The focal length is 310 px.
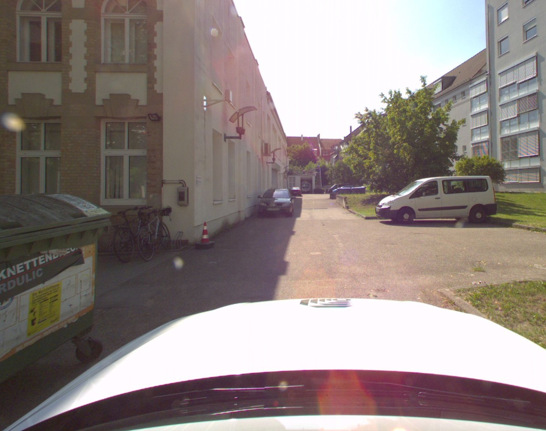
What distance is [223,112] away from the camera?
11.0m

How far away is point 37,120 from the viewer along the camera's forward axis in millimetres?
8982

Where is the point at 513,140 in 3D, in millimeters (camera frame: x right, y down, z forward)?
(21763, -6574, 24957)

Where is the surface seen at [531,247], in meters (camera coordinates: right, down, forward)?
(5.84, 0.74, 6.39)

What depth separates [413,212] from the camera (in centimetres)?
1213

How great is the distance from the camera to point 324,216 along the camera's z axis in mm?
15744

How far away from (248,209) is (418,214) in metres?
8.20

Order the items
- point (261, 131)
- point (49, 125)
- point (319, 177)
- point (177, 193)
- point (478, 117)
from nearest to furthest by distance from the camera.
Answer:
1. point (177, 193)
2. point (49, 125)
3. point (261, 131)
4. point (478, 117)
5. point (319, 177)

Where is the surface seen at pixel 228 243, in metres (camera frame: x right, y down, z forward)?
(-1.06, 0.69, 8.41)

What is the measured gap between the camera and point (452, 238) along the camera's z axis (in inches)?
317

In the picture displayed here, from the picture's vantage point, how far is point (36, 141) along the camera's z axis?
9.59 metres

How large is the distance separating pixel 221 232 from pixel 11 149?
5.67 metres

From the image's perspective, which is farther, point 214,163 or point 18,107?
point 214,163

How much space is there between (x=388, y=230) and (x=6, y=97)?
11160 mm

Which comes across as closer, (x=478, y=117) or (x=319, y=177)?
(x=478, y=117)

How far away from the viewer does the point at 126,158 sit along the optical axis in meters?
8.85

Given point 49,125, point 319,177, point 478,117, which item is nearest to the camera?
point 49,125

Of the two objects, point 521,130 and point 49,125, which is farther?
point 521,130

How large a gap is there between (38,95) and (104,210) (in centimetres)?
754

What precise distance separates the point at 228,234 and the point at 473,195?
31.7 ft

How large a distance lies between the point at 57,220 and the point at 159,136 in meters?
6.32

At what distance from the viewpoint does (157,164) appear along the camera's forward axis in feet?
28.0

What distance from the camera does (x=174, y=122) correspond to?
8.27m
